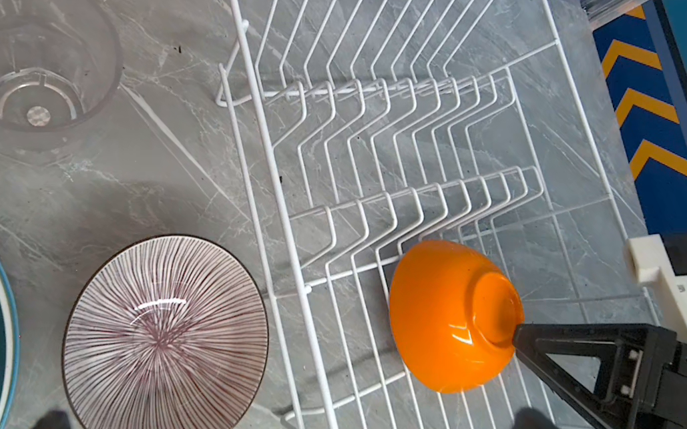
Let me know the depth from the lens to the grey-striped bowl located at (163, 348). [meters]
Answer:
0.290 meters
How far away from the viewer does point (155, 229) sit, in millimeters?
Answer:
307 millimeters
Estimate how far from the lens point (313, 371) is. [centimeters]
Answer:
35.4 centimeters
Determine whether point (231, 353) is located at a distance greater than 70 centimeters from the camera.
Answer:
no
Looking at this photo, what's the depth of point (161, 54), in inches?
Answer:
13.1 inches
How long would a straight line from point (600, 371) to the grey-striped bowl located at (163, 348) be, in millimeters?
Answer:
286 millimeters
